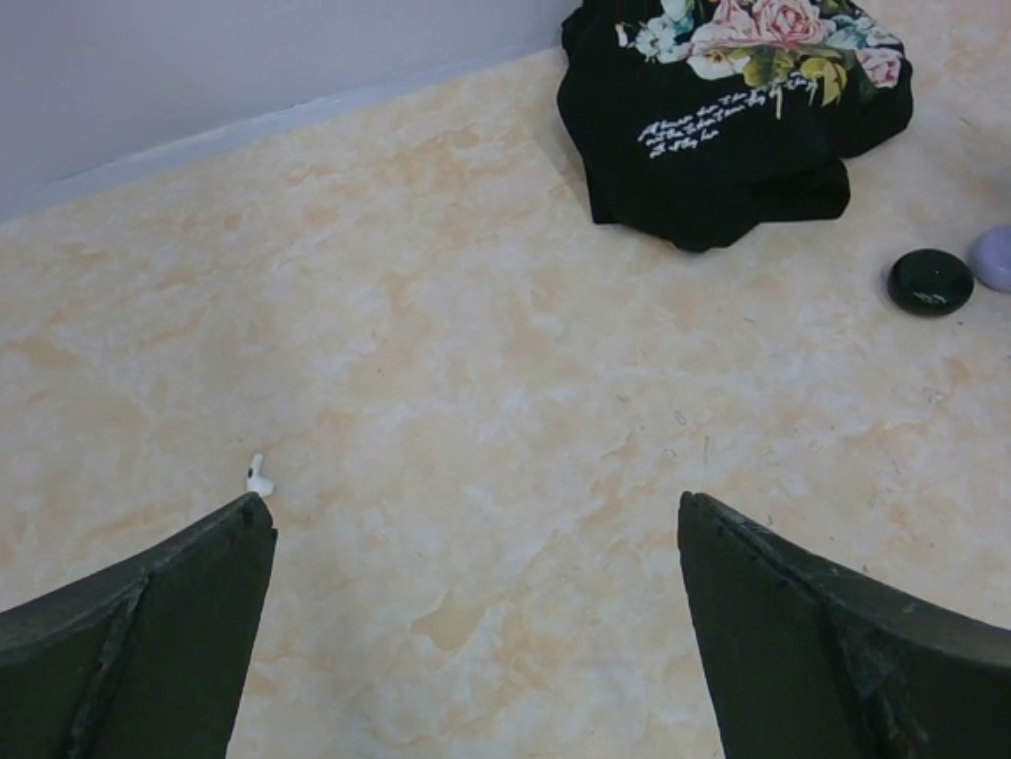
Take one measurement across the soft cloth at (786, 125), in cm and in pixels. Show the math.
True size: about 25.2 cm
Edge pixels: (566, 125), (906, 125)
Size in the image = 906 - 566 = 340 px
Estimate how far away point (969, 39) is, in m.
0.571
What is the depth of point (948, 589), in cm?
36.3
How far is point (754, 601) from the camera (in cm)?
10.8
